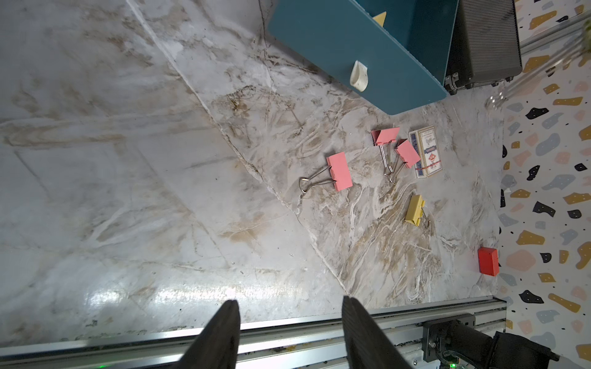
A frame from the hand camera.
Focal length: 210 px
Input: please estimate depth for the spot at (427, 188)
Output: 43.1 cm
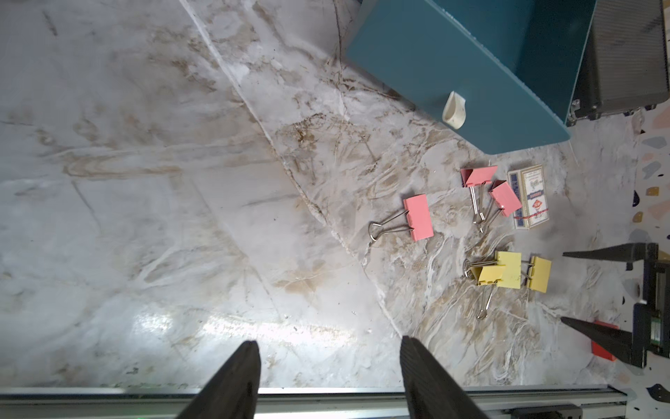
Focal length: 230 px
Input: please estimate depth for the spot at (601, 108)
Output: 35.6 cm
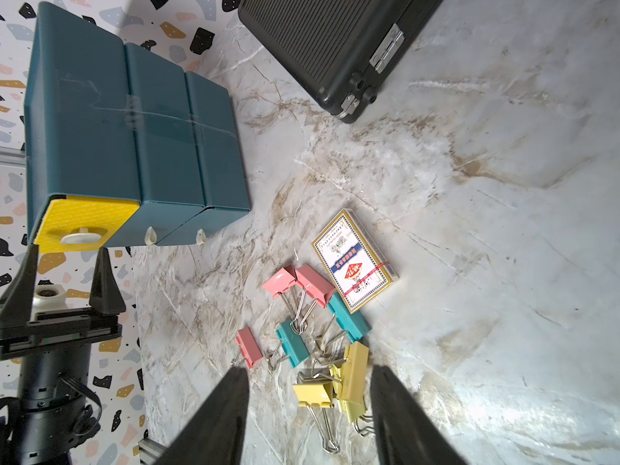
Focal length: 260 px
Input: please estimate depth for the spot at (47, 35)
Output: 26.0 cm
